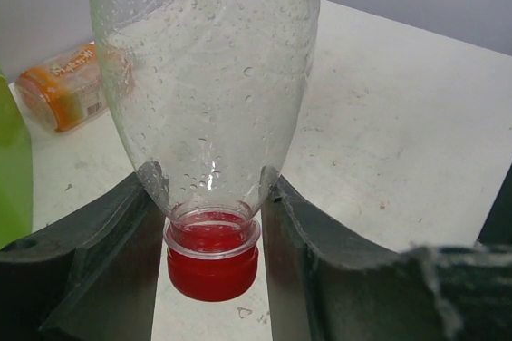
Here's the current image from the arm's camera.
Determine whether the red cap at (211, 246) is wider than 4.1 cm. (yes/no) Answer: No
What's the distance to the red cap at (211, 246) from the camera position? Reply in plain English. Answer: Relative to the camera, the red cap at (211, 246) sits at a depth of 114 mm.
